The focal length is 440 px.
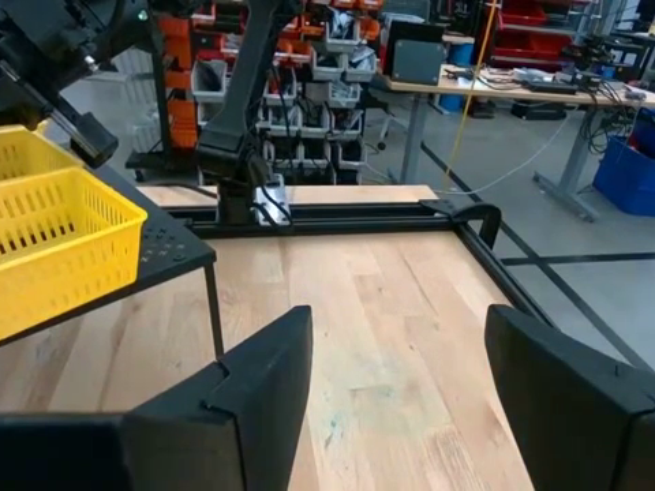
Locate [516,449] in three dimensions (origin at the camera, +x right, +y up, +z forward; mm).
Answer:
(179, -193, 400)

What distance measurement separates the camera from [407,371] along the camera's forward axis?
47.6 cm

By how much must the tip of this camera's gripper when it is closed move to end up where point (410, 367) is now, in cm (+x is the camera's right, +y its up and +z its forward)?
(7.5, -11.7, 37.4)

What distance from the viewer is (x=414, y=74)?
2146mm

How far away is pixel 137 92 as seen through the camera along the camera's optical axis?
2.64 meters

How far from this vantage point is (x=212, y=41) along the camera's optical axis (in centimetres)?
214.6

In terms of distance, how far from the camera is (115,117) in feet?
10.44

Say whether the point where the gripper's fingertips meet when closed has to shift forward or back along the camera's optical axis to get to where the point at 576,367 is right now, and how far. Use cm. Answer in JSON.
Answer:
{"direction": "back", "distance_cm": 4.0}

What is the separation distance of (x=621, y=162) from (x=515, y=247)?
1262 mm

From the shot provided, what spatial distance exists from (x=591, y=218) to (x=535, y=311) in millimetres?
2558

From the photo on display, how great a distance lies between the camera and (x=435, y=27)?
204.9 centimetres

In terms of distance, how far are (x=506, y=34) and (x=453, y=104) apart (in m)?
0.92

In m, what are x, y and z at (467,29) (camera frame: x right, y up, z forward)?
(1.416, 2.184, 4.345)

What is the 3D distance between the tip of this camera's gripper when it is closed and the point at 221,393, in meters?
0.06

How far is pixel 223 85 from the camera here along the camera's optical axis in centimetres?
217.8

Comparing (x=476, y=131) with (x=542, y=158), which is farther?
(x=476, y=131)

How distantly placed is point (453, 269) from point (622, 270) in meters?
2.08

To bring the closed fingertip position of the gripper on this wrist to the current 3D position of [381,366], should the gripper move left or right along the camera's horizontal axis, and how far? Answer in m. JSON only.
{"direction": "right", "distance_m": 0.043}

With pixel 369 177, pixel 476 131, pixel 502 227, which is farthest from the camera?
pixel 476 131

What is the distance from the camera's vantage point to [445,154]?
3.52 m

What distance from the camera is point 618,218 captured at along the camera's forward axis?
107.62 inches

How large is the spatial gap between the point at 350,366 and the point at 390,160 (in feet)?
9.56

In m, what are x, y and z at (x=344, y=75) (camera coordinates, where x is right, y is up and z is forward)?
(0.086, 0.825, 2.135)

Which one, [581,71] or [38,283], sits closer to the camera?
[38,283]

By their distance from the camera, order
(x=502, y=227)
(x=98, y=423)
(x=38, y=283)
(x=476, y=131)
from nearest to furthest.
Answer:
(x=98, y=423) < (x=38, y=283) < (x=502, y=227) < (x=476, y=131)

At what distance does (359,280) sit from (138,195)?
0.30 meters

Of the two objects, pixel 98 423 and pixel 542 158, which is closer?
pixel 98 423
